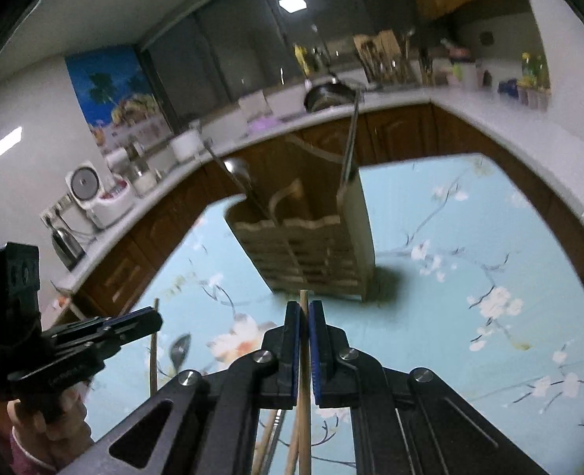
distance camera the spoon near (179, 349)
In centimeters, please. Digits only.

29

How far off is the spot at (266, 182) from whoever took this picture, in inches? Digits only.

11

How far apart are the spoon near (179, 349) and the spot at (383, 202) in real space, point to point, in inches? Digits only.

15

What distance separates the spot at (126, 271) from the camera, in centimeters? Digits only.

89

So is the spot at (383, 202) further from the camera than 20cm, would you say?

Yes

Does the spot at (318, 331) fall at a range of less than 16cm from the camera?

Yes

